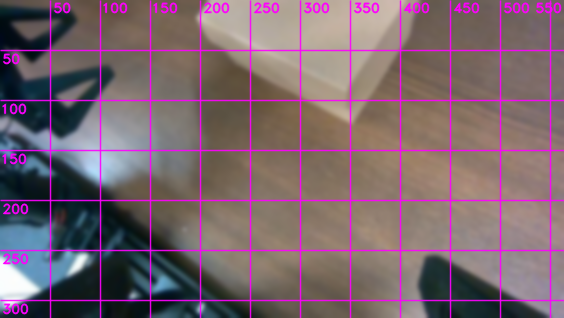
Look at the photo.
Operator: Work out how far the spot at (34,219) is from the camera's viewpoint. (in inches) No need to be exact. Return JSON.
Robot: {"answer_in": 15}
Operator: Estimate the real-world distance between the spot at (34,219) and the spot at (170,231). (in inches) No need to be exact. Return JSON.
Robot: {"answer_in": 7}
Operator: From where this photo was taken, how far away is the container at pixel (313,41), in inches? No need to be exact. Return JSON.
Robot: {"answer_in": 12}
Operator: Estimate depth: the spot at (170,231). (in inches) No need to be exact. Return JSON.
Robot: {"answer_in": 16}
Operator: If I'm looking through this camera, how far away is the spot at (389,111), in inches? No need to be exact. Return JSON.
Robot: {"answer_in": 14}
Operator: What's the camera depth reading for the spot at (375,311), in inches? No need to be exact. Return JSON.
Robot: {"answer_in": 13}
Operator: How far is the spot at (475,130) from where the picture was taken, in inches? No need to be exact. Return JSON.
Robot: {"answer_in": 13}
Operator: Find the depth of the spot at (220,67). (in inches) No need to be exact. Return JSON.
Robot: {"answer_in": 18}
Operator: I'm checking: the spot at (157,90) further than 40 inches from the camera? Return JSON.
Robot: {"answer": false}
